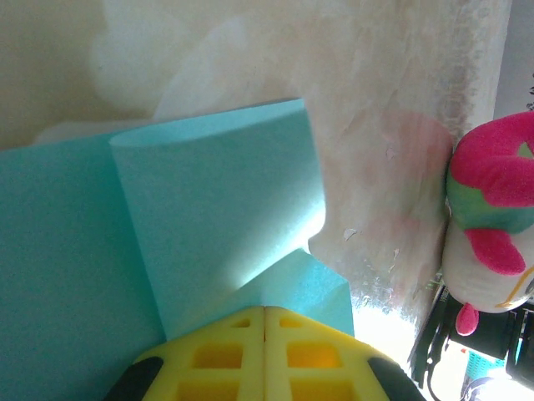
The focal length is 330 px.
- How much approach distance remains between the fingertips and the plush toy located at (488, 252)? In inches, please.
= 6.2
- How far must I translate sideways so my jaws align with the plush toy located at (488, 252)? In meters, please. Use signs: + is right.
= 0.188
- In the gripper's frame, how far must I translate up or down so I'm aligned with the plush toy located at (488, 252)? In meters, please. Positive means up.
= -0.084
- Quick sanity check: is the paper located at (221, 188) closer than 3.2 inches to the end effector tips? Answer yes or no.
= yes
